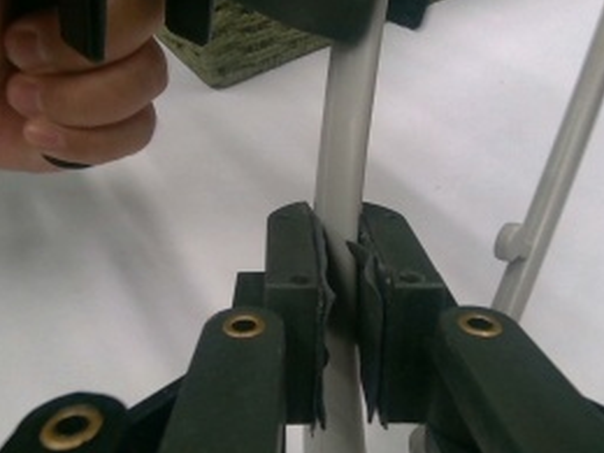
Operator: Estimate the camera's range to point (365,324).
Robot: Approximately 0.083 m.
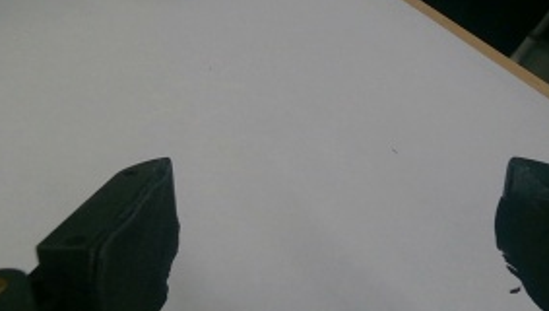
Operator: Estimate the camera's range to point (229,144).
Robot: Approximately 0.216 m.
